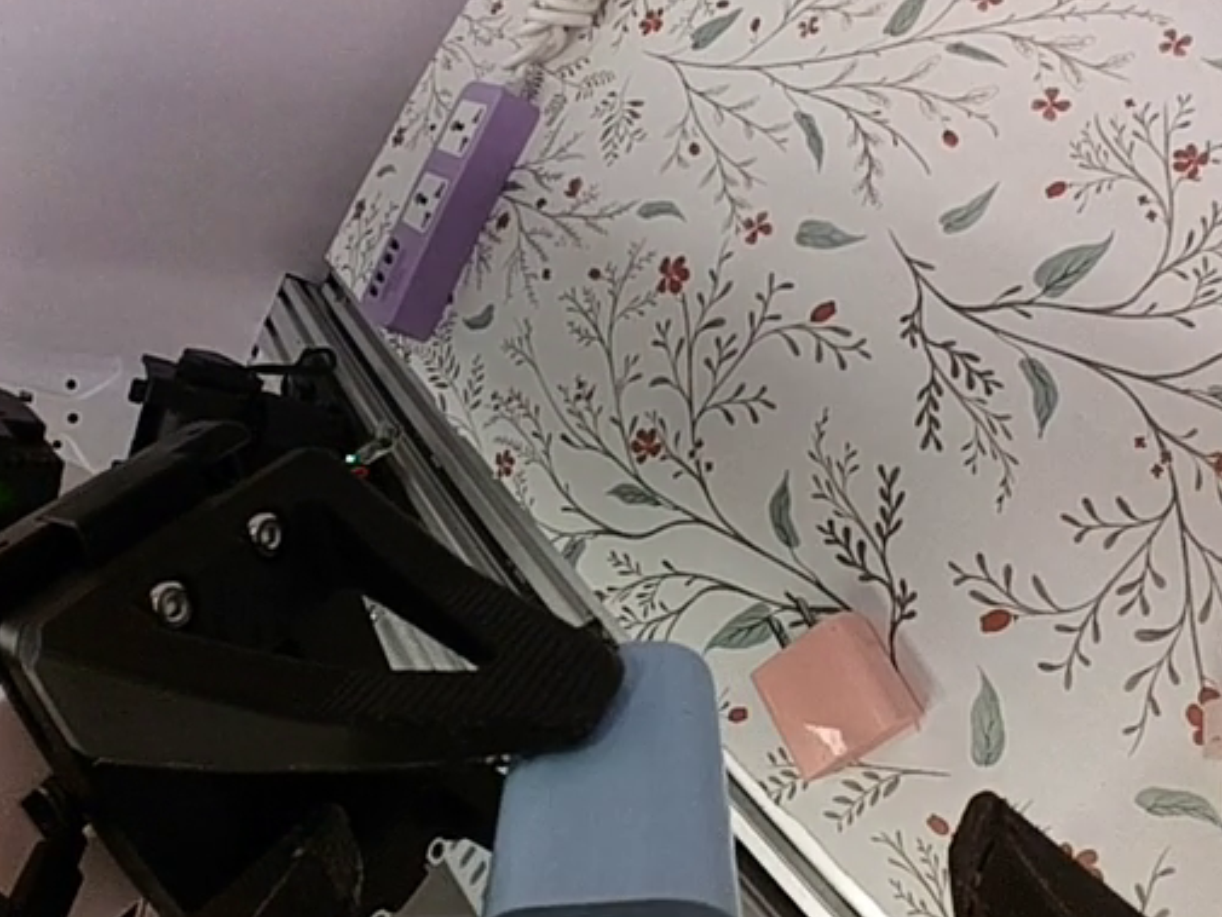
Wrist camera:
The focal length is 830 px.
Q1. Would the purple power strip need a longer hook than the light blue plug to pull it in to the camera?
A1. yes

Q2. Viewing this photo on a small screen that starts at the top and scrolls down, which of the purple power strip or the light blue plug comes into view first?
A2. the purple power strip

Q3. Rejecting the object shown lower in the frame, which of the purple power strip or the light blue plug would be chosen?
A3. the purple power strip

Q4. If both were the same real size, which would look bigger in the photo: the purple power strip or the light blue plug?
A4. the light blue plug

